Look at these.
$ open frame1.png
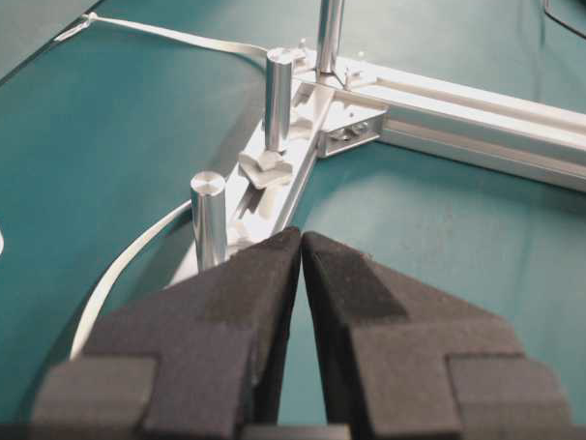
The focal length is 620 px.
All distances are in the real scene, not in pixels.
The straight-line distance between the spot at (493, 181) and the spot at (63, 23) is 303mm.
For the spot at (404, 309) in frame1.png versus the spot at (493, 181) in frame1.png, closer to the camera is the spot at (404, 309) in frame1.png.
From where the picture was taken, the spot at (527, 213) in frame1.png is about 325mm away.
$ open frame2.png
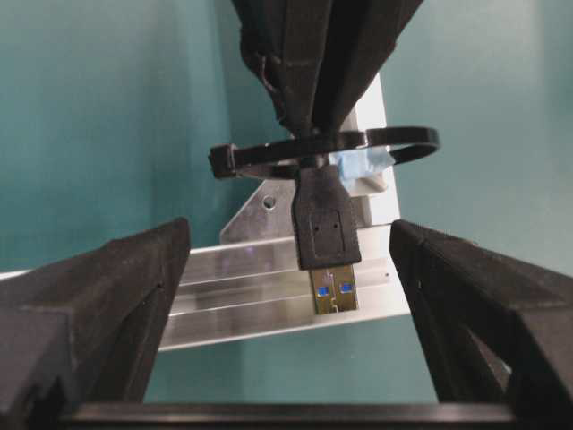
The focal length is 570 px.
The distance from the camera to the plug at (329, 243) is 151mm.
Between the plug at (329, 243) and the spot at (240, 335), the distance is 48mm.
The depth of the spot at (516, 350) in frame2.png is 92mm.
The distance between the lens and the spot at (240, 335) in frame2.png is 178mm.
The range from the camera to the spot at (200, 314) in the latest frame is 177mm.
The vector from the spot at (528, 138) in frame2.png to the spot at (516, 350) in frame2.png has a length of 161mm.
